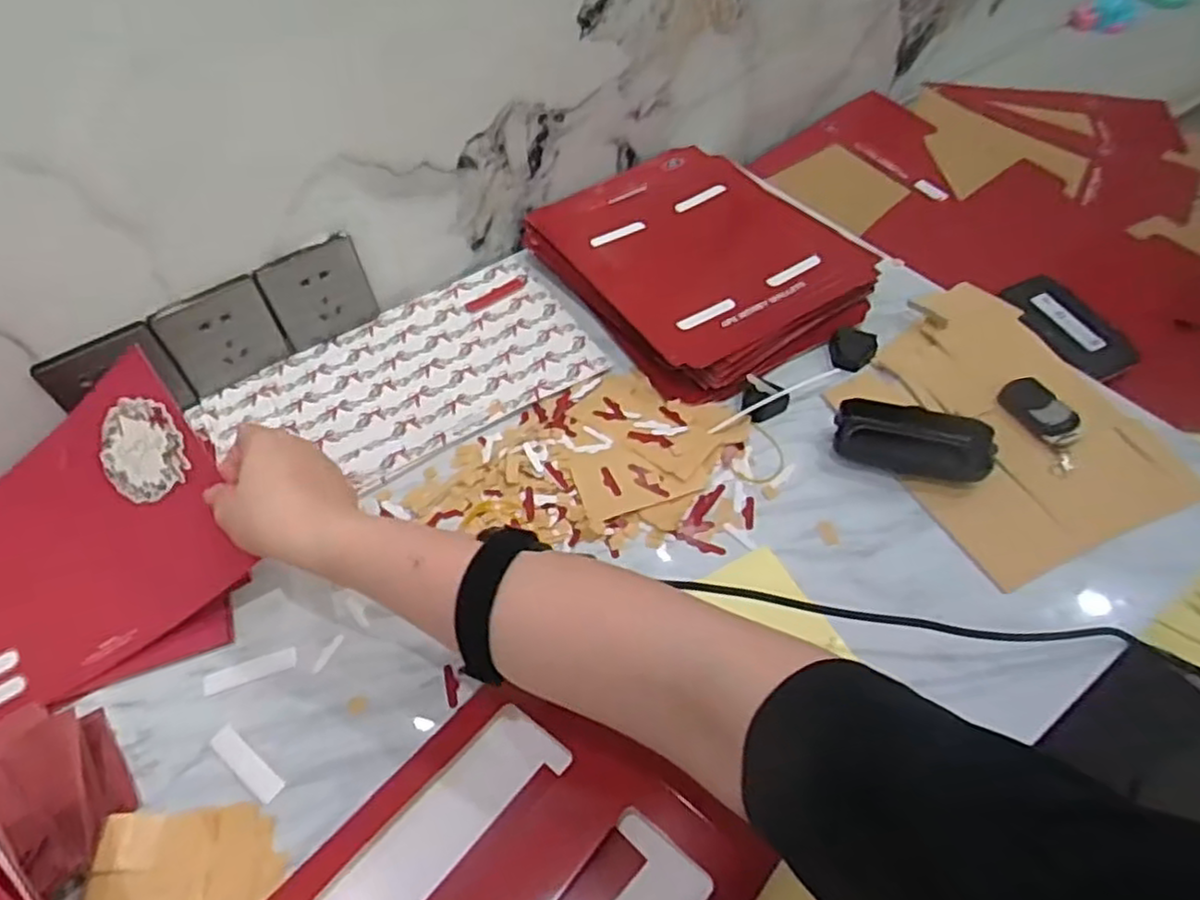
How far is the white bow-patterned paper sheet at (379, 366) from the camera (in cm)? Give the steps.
Opposite edges: (215, 456), (555, 286)
Real size ≈ 32.8 cm
Apparent size = sqrt((555 - 215)^2 + (456 - 286)^2) = 380 px
Focal length ≈ 740 px
Depth = focal length * real size / apparent size = 740 * 32.8 / 380 = 63.9 cm
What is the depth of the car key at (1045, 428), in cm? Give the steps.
Opposite edges: (1000, 389), (1073, 465)
Real size ≈ 8.3 cm
Apparent size = sqrt((1073 - 1000)^2 + (465 - 389)^2) = 105 px
Depth = focal length * real size / apparent size = 740 * 8.3 / 105 = 58.5 cm
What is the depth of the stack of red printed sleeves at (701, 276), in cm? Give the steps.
Opposite edges: (524, 225), (880, 258)
Real size ≈ 33.2 cm
Apparent size = sqrt((880 - 524)^2 + (258 - 225)^2) = 358 px
Depth = focal length * real size / apparent size = 740 * 33.2 / 358 = 68.6 cm
